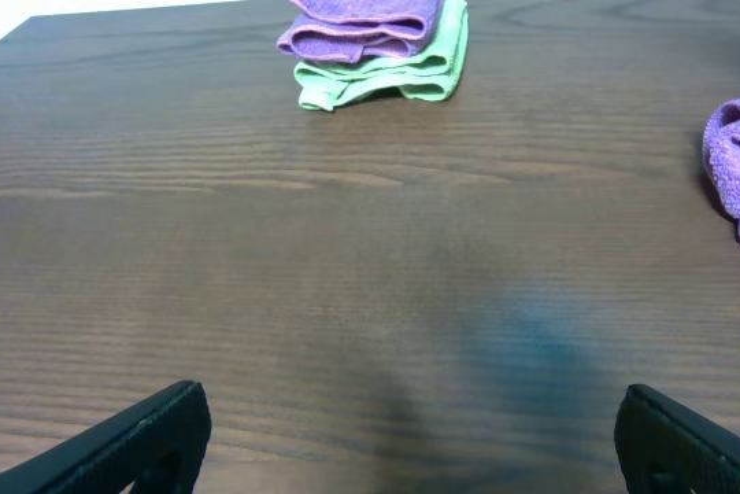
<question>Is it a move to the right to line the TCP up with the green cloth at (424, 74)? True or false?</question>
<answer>True.</answer>
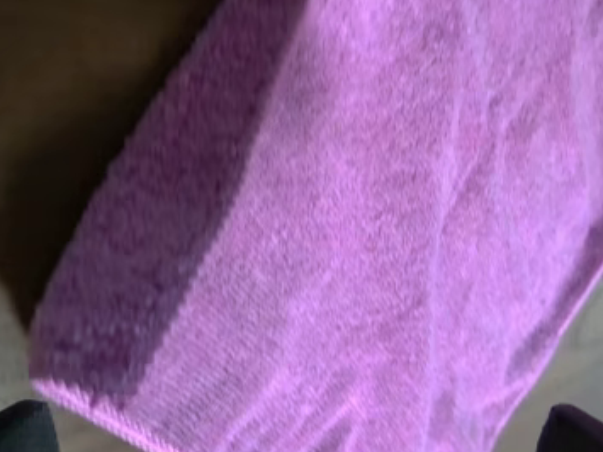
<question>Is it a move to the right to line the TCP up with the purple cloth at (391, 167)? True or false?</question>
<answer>True.</answer>
